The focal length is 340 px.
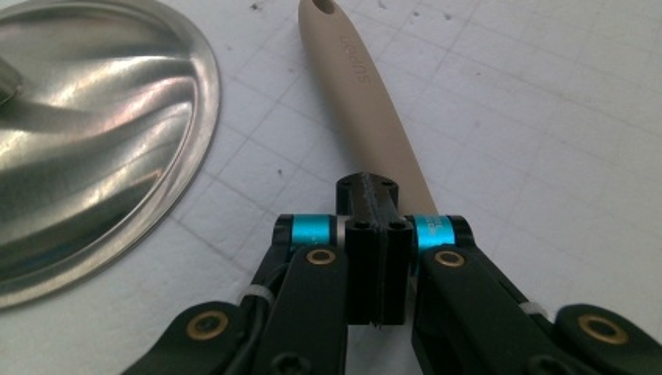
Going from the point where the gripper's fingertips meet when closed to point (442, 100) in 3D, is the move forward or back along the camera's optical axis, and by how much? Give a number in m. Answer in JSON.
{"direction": "forward", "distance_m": 0.019}

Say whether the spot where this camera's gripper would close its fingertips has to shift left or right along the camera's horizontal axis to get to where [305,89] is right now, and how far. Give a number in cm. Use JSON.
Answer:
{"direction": "left", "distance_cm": 2.0}

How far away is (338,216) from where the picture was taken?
0.08m

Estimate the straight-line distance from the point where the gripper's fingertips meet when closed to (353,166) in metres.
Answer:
0.02

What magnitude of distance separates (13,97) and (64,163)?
0.04 metres

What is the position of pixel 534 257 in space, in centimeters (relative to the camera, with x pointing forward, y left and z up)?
(10.7, -6.5, -2.2)

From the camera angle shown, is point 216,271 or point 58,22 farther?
point 58,22

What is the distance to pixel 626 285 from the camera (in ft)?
0.34

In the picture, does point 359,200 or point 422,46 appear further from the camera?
point 422,46

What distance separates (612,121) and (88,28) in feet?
0.73

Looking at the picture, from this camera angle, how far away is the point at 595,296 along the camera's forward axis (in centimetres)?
10.2

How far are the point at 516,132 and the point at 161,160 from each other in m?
0.13

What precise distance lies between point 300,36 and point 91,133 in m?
0.09

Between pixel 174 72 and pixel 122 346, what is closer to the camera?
pixel 122 346

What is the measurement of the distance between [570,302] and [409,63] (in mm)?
103

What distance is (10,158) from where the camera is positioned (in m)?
0.12

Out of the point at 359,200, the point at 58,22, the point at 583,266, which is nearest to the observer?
the point at 359,200

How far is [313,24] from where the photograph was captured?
4.82 inches

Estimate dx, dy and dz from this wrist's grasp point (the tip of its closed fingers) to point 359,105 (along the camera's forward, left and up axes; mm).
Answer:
(-14, 1, 32)

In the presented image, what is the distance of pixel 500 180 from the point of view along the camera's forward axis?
11.8 cm

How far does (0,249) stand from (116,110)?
0.06 m

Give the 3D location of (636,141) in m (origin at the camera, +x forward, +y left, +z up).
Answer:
(0.122, -0.111, 0.017)

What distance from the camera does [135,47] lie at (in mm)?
145

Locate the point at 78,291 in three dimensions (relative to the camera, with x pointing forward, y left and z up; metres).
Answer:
(0.108, 0.081, -0.033)

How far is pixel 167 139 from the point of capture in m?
0.13

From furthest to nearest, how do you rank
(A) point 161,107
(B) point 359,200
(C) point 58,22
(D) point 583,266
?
(C) point 58,22 → (A) point 161,107 → (D) point 583,266 → (B) point 359,200

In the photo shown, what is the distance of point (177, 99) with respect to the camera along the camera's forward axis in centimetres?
13.3
